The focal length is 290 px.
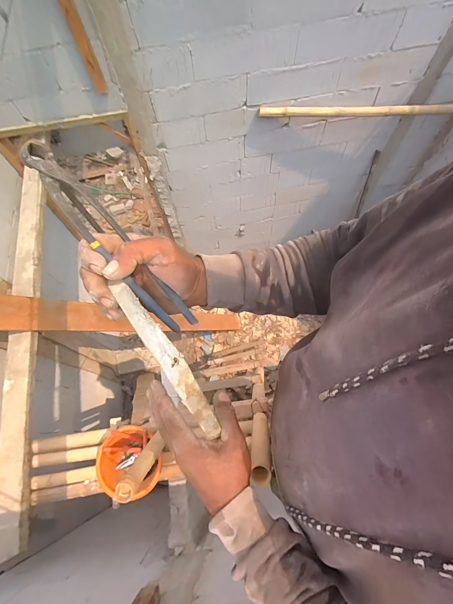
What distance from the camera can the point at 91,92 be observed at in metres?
1.634

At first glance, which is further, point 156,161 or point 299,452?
point 156,161

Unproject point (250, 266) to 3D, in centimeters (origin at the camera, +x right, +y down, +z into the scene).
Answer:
(2.9, -4.3, 36.0)

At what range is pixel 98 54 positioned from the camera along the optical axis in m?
1.480

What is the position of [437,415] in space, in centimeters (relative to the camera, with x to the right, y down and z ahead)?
(12.3, 6.6, 16.9)

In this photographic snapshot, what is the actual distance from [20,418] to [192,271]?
1.422 meters

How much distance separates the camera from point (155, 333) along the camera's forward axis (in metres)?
0.268

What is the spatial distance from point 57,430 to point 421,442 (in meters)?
2.349

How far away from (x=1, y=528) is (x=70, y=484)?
285 millimetres

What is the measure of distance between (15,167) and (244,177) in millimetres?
1697

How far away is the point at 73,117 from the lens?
5.738 feet

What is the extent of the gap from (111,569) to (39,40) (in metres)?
2.408

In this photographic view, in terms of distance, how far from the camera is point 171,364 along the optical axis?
0.815 feet

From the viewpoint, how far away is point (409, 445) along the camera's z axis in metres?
0.185

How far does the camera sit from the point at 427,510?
16.5 centimetres

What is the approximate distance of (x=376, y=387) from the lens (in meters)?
0.210

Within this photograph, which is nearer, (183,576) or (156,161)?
(183,576)

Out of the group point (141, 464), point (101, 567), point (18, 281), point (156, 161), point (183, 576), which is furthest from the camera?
point (156, 161)

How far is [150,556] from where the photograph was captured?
126.1 cm

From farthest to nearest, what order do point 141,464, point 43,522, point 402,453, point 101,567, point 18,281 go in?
point 43,522 → point 18,281 → point 101,567 → point 141,464 → point 402,453

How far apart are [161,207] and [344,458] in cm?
261.9

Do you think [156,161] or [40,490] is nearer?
[40,490]

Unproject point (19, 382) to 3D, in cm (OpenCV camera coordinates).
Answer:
(-96.1, 37.3, 135.0)
